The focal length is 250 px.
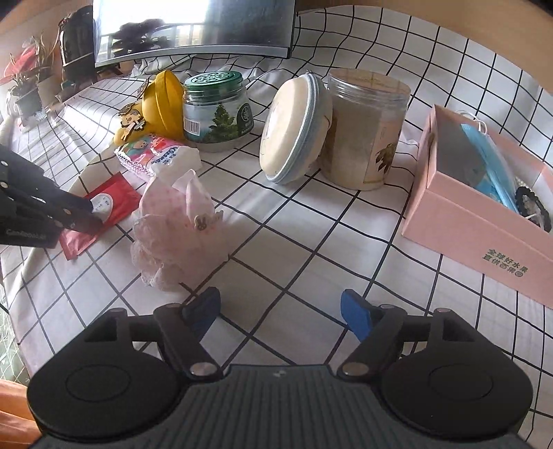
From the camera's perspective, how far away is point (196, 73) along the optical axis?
45.1cm

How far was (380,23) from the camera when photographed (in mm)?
283

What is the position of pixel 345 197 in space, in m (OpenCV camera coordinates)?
(0.059, -0.030, 0.225)

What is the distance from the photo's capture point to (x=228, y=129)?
0.252 metres

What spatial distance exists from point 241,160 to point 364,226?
146 millimetres

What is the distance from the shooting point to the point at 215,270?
17.2cm

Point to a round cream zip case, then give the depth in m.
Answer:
(294, 131), 0.173 m

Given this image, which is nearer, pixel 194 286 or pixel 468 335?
pixel 468 335

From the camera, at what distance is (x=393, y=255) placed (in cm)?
18.3

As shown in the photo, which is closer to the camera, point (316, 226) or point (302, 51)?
point (316, 226)

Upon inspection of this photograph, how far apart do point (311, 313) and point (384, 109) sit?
0.162m

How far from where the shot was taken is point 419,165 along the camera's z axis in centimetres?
24.1

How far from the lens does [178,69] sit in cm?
46.2

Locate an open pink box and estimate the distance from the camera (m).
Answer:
(484, 204), 0.137 m

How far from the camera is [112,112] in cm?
31.7

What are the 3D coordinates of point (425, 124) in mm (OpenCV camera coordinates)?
(196, -144, 282)

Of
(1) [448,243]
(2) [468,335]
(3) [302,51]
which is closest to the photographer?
(2) [468,335]

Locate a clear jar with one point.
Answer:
[366, 127]

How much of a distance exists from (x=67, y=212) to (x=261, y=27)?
326 millimetres

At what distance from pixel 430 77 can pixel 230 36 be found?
1.003 ft

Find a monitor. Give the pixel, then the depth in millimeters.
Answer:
(194, 27), 326 millimeters
